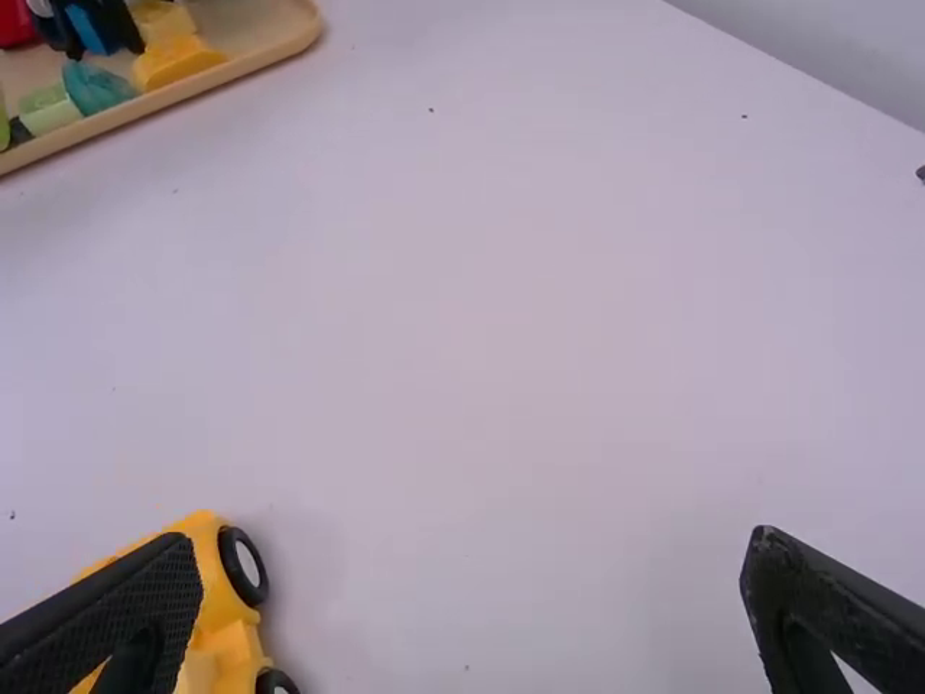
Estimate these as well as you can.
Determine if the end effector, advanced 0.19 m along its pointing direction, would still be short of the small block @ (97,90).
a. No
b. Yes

b

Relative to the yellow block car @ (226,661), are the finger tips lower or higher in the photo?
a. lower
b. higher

b

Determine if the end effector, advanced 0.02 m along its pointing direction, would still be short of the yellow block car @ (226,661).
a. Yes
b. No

a

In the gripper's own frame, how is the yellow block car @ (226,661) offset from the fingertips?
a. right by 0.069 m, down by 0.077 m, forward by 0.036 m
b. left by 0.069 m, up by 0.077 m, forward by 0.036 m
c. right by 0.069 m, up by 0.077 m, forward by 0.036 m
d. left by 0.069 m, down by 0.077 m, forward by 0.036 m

d

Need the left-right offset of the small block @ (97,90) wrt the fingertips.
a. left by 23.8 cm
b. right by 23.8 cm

a

